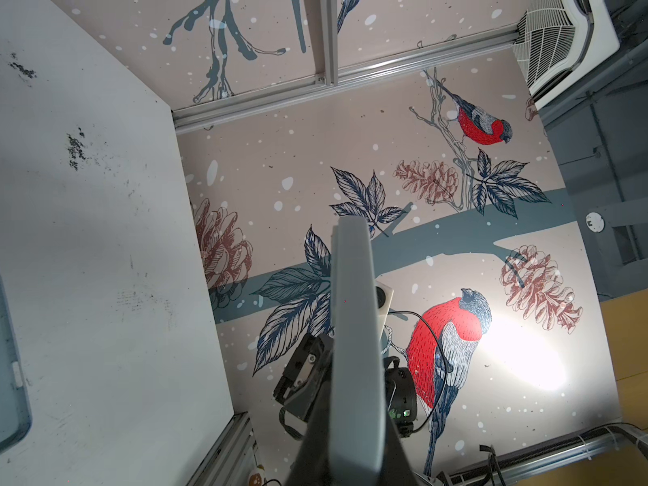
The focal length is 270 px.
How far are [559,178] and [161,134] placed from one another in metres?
0.977

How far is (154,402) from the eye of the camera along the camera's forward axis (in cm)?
43.6

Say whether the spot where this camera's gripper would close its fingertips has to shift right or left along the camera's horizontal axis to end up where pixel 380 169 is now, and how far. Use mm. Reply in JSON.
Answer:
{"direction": "right", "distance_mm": 144}

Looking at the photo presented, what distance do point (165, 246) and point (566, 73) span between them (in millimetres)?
2541

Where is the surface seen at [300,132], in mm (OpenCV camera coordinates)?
(-61, -282, 744)

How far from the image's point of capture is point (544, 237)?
2.156ft

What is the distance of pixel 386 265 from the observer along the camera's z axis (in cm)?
69.3

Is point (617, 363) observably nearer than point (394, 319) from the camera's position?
No

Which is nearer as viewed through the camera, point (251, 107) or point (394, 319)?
point (394, 319)

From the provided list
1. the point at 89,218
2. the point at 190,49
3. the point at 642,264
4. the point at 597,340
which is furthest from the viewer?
the point at 642,264

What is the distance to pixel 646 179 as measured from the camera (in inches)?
80.73

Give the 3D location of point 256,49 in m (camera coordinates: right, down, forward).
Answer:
(-0.148, -0.403, 0.614)

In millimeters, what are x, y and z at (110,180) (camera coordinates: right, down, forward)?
(-328, -91, 454)

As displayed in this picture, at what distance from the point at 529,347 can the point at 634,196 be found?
2751mm

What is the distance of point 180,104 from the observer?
2.372 ft

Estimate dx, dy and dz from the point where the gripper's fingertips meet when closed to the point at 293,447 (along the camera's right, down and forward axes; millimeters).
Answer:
(-81, 431, 607)

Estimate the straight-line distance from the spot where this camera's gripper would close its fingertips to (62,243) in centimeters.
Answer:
41.4

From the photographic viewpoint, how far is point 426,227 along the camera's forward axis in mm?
689

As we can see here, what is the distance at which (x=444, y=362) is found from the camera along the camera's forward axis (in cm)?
67.3

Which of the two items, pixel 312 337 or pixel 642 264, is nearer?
pixel 312 337

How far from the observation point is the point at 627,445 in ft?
2.059

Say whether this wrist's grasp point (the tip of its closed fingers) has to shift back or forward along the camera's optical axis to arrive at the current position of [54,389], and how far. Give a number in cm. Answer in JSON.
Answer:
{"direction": "forward", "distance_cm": 21.4}

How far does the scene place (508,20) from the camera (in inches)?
26.81

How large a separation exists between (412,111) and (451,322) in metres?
0.534

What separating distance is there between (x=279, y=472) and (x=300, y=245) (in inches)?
20.99

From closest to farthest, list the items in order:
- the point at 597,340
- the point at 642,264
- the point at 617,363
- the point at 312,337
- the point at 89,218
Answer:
the point at 312,337, the point at 89,218, the point at 597,340, the point at 617,363, the point at 642,264

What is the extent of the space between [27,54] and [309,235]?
0.521 m
